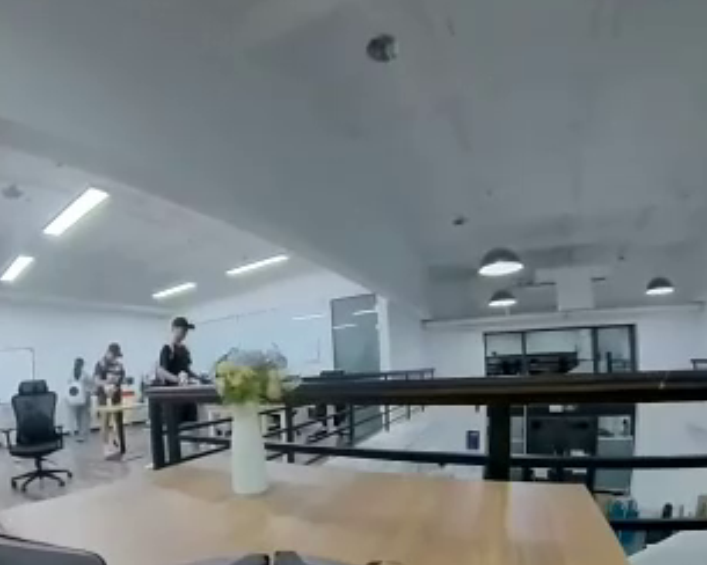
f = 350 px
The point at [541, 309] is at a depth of 21.1 ft.
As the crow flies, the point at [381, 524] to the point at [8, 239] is 18.6 ft.
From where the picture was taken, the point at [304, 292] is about 19.1 ft away.
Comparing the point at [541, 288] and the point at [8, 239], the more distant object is the point at [541, 288].
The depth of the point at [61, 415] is 13.3 ft.
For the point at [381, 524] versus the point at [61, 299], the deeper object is the point at [61, 299].
